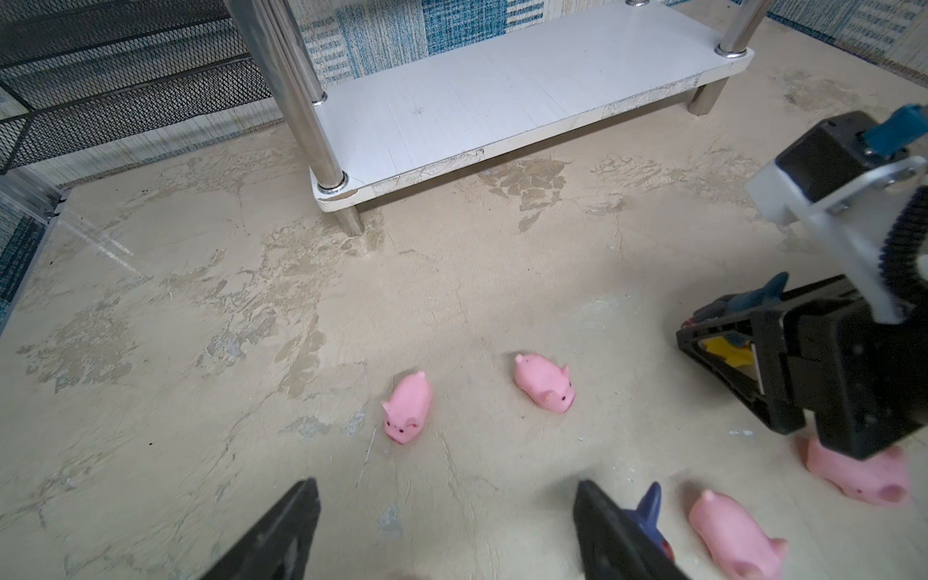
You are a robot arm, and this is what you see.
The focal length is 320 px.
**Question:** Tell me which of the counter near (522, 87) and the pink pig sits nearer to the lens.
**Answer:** the pink pig

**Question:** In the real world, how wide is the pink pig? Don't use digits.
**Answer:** three centimetres

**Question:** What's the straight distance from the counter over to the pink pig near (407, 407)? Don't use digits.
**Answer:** thirty-four centimetres

